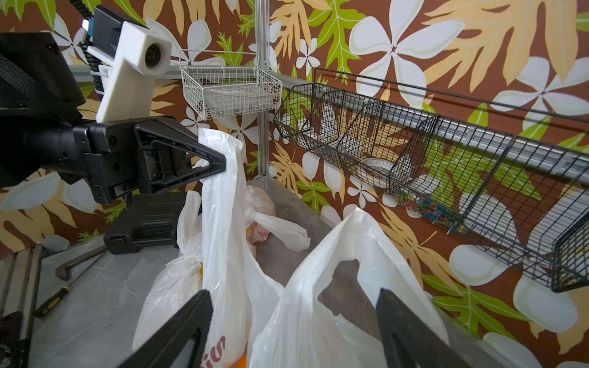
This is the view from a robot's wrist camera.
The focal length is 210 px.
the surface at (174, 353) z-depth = 6.7 centimeters
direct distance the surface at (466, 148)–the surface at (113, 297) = 80.3 centimeters
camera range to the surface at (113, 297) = 47.2 centimeters
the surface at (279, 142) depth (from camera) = 85.3 centimeters
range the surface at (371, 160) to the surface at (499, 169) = 21.5 centimeters
